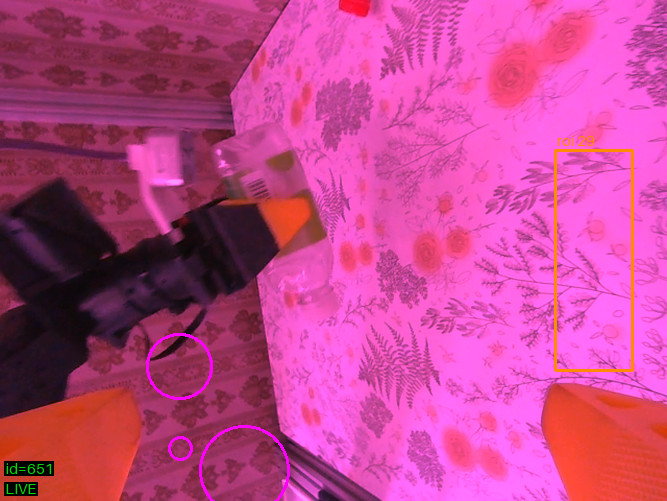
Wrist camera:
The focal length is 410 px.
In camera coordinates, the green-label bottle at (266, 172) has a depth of 12 inches.
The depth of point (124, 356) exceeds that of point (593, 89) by 20 inches.
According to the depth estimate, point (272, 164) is 12 inches from the camera.
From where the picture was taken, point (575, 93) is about 11 inches away.
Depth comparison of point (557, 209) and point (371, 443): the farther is point (371, 443).
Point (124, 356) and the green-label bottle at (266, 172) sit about 25 inches from each other.
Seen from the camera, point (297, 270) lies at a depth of 13 inches.
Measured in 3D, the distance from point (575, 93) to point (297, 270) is 9 inches.
